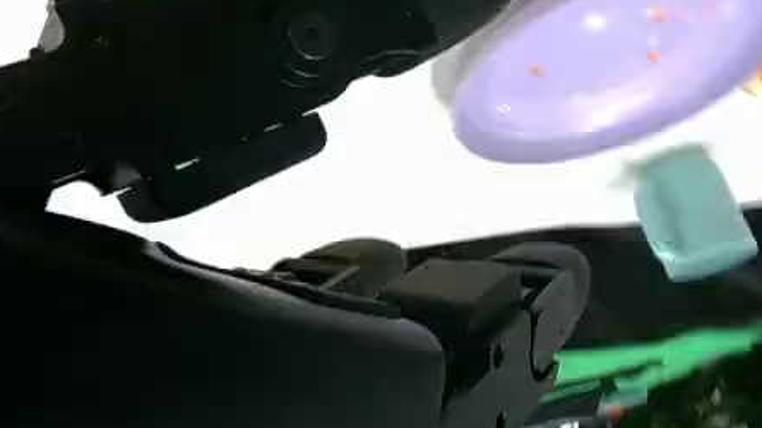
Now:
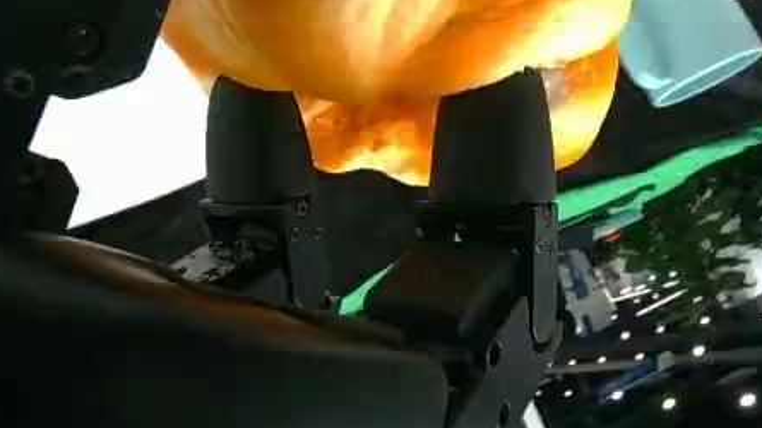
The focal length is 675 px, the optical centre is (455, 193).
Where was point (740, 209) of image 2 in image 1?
[748, 417]
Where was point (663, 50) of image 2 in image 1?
[675, 226]
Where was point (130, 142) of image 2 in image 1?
[271, 226]
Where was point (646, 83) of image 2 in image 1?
[662, 253]
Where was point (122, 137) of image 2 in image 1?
[268, 220]
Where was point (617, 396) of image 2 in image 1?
out of view
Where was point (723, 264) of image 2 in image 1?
out of view
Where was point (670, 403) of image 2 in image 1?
out of view
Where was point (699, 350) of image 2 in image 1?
out of view
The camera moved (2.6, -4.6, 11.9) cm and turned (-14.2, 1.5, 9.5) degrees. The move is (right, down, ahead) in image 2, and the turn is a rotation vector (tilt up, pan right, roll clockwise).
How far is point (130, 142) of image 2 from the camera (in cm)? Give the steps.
Match in image 1: (271, 226)
Lens distortion: small
Without the rotation = (271, 226) rotated by (14.2, -1.5, -9.5) degrees = (243, 90)
Parallax in x = 243 - 130 = 113 px
Pixels from centre = 243 - 455 = -212 px
Depth = (focal length × move right - pixels from centre × move ahead) / parallax = (675 × 2.6 - (-212) × 11.9) / 113 = (1755 - (-2522.8)) / 113 = 4277.8 / 113 = 37.9 cm
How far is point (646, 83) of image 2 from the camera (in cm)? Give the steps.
Match in image 1: (662, 253)
Lens distortion: small
Without the rotation = (662, 253) rotated by (14.2, -1.5, -9.5) degrees = (639, 51)
Parallax in y = 51 - 83 = -32 px
Pixels from centre = 51 - 193 = -142 px
Depth = (focal length × move down - pixels from centre × move ahead) / parallax = (675 × (-4.6) - (-142) × 11.9) / (-32) = (-3105 - (-1689.8)) / (-32) = -1415.2 / (-32) = 44.2 cm
